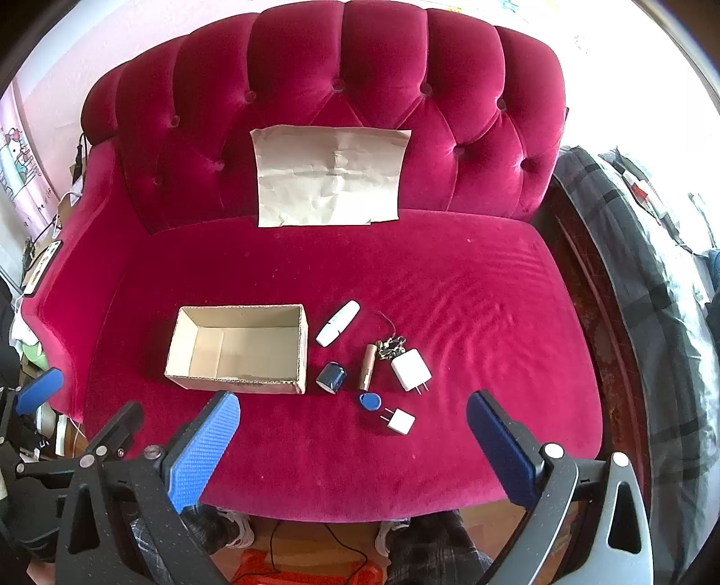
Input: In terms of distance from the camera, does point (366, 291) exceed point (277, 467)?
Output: yep
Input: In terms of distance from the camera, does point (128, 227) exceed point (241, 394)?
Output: yep
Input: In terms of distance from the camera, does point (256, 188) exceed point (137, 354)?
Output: yep
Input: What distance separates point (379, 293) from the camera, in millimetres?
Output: Approximately 493 mm.
